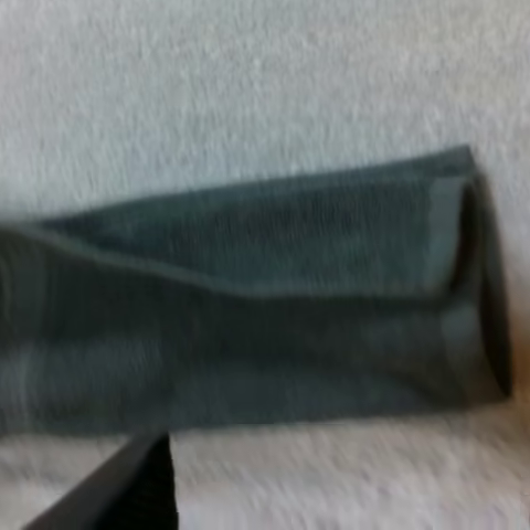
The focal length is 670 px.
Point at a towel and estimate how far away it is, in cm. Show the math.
Position in the image: (337, 295)
Edge pixels: (205, 190), (239, 424)
Apparent size = √((239 − 205)² + (424 − 190)²) = 236 px
Real size ≈ 10.6 cm
Distance = focal length × real size / apparent size = 670 × 10.6 / 236 = 30.1 cm
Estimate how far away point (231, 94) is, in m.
0.31
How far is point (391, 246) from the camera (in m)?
0.28
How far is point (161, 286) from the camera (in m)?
0.31
